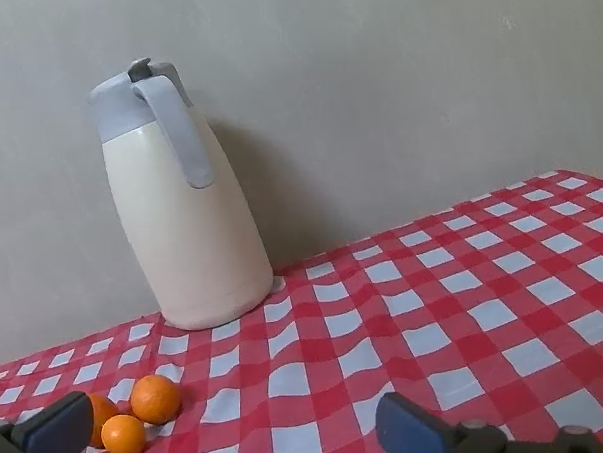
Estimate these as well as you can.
Is the orange at (x=157, y=398)'s width under 3 centimetres? Reply YES or NO.
=> NO
How far does the checked tablecloth at (x=533, y=313) lie from the point of view of this shot? Reply in plain English.
=> The camera is 29.6 centimetres from the checked tablecloth at (x=533, y=313).
How far is the orange at (x=157, y=398) from the checked tablecloth at (x=533, y=313)? Reply in plain English.
=> 28.9 centimetres or so.
